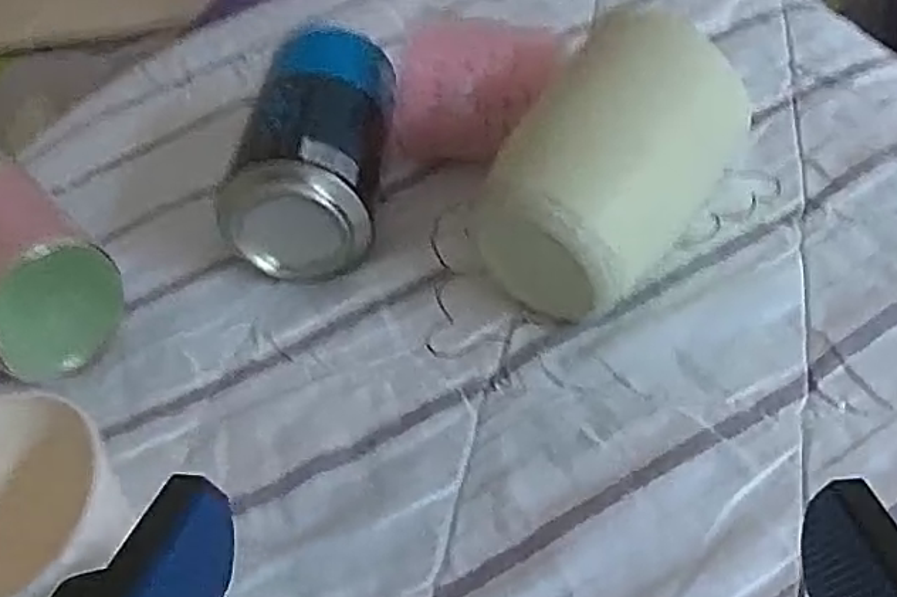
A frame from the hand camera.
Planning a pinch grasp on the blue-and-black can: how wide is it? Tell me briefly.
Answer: Best guess: 5.8 cm.
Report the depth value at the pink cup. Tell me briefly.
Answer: 36.0 cm.
